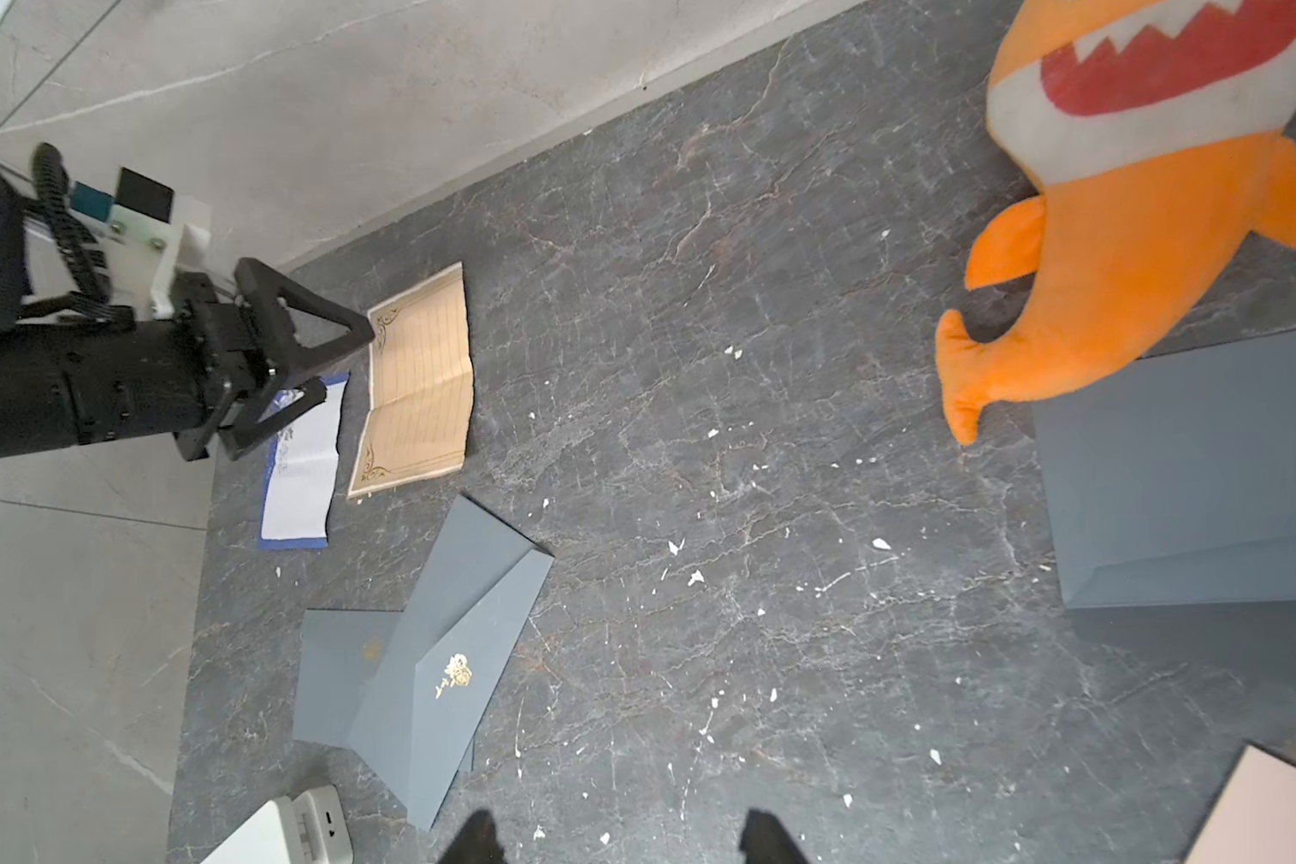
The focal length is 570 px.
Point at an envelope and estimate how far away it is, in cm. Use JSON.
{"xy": [428, 694], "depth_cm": 45.2}
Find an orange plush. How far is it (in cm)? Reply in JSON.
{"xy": [1146, 95], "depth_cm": 23.4}
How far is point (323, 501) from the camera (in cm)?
56.2
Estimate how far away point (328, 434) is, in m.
0.58
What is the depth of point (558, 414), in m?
0.45
